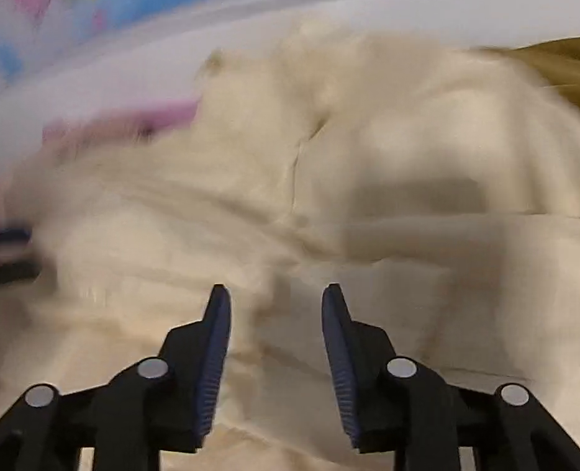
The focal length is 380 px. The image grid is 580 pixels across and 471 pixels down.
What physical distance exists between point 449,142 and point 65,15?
46.7cm

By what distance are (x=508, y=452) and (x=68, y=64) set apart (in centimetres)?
58.2

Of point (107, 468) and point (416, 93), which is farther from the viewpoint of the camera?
point (416, 93)

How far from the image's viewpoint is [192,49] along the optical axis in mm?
355

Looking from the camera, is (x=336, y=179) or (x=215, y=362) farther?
(x=336, y=179)

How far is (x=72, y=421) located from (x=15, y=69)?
66.0 centimetres

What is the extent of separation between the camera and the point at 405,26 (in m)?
0.262

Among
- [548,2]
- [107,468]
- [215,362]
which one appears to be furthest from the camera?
[548,2]

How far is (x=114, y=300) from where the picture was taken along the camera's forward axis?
23.2cm

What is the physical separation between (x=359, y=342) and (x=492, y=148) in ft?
0.470

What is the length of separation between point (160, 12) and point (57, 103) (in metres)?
0.297

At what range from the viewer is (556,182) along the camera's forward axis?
152 millimetres

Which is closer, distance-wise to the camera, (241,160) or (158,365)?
(158,365)

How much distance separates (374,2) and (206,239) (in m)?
0.227

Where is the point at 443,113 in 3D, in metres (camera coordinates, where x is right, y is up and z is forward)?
(0.085, 0.066, 0.189)

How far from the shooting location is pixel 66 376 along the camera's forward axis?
212mm

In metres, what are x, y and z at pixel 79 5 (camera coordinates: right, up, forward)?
(-0.252, 0.275, 0.339)

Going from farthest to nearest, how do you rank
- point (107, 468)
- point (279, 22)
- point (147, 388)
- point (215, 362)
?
point (279, 22) → point (215, 362) → point (147, 388) → point (107, 468)

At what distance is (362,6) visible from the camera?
0.866 feet

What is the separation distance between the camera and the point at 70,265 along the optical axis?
24.0cm

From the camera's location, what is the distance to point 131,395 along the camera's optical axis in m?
0.065

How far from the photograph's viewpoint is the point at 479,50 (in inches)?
9.59

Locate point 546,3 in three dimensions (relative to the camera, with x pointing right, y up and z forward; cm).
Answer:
(19.4, 16.7, 19.2)
